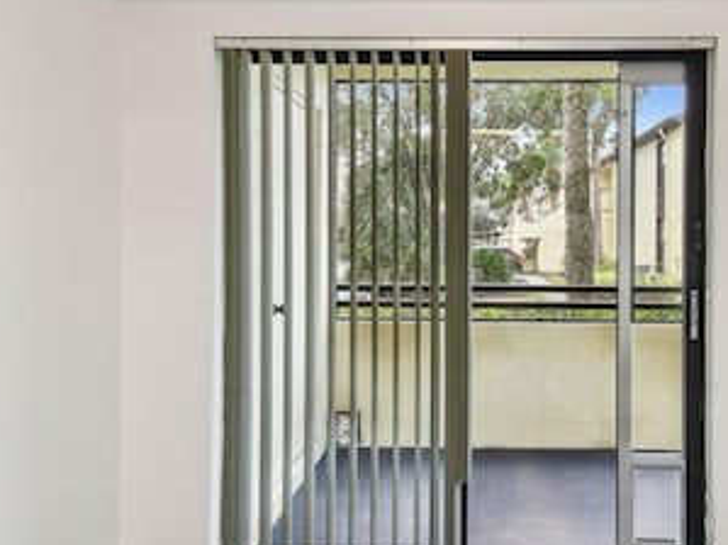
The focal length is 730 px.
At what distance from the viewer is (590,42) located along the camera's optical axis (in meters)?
2.70

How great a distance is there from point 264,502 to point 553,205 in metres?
2.47

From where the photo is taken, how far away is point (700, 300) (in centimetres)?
278

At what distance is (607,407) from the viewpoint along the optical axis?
14.5 ft

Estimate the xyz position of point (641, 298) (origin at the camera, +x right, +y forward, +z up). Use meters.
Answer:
(1.16, 2.94, -0.11)

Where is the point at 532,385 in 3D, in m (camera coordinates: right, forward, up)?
(1.07, 4.57, -0.71)

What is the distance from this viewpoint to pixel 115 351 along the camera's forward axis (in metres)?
3.04

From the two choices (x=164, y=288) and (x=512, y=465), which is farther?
(x=512, y=465)

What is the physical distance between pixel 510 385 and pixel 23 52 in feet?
10.8

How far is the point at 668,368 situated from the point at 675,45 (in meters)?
1.45

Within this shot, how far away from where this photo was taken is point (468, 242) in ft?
9.40

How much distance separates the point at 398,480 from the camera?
2.92m

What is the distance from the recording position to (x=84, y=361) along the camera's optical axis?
2807 mm

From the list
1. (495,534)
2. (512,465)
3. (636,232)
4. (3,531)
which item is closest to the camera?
(3,531)

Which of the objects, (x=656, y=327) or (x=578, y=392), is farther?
(x=578, y=392)

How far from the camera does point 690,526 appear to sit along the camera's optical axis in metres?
2.88

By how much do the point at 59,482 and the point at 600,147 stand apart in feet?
10.5

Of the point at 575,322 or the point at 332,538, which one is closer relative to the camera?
the point at 332,538

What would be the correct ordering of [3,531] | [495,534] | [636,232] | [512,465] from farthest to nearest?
[512,465], [495,534], [636,232], [3,531]

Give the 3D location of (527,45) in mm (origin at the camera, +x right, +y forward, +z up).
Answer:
(641, 2749, 890)

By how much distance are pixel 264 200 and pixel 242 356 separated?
2.04 feet

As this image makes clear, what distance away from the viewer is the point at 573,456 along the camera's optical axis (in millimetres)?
4470

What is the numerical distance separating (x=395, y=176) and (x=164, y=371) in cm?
119
